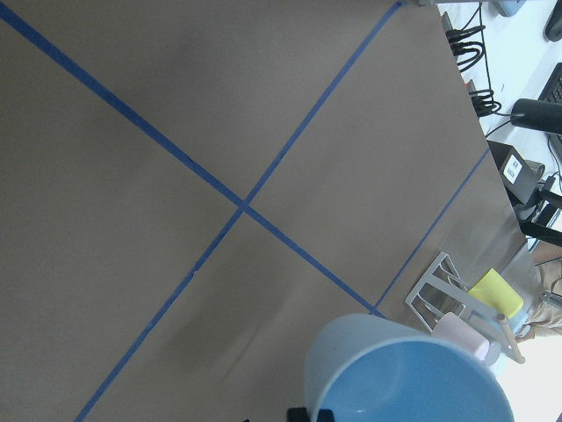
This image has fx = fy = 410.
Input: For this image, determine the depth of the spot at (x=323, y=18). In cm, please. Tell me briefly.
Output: Maybe 48.8 centimeters.
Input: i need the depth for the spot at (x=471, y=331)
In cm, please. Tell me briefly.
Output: Somewhere near 74.2 centimeters.
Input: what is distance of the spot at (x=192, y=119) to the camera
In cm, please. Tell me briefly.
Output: It's 43.8 centimeters away.
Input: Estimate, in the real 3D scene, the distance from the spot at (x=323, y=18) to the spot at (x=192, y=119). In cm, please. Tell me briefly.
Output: roughly 20.3 centimeters
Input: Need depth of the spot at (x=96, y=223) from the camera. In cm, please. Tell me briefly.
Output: I'd estimate 41.6 centimeters.
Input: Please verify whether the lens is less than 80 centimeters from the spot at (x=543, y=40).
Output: No.
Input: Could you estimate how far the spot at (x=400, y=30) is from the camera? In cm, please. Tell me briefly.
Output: The depth is 56.6 centimeters.
